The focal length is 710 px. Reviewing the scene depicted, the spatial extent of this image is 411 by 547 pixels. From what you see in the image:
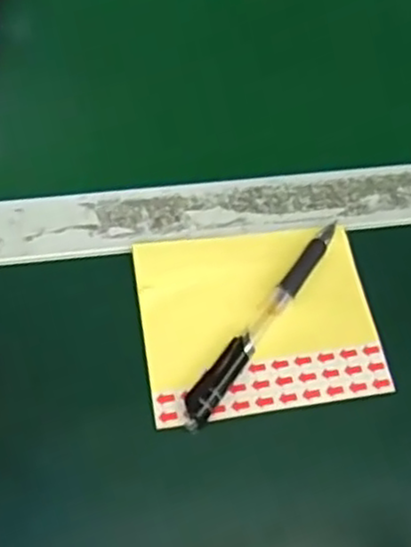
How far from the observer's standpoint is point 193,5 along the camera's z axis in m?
0.826

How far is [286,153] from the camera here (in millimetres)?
804

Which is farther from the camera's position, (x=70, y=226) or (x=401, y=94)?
(x=401, y=94)

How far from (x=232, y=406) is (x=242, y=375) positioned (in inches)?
0.68

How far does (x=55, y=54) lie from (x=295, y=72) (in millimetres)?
298

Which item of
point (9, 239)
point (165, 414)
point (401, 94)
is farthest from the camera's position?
point (401, 94)

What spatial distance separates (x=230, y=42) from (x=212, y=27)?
0.097 feet

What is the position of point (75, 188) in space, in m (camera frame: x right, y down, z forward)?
(-0.162, -0.107, 0.882)

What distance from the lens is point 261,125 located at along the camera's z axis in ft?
2.672

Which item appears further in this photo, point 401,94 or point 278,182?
point 401,94

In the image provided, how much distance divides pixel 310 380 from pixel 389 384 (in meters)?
0.039

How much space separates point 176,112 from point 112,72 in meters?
0.094

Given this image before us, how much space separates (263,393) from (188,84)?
56.2cm

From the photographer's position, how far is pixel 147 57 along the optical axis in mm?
849

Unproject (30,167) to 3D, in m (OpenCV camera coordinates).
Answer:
(-0.215, -0.131, 0.873)

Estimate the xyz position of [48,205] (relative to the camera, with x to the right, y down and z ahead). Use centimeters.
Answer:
(-8.9, -3.9, 40.4)

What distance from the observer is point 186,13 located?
83.2 centimetres

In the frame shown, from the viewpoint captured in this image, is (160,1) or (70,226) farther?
(160,1)

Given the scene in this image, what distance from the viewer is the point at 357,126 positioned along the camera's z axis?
748 mm

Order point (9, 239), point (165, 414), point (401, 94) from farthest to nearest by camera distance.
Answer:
1. point (401, 94)
2. point (9, 239)
3. point (165, 414)

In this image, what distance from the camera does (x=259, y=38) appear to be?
2.608ft

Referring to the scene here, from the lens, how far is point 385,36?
0.695 m

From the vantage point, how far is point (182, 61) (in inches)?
33.04
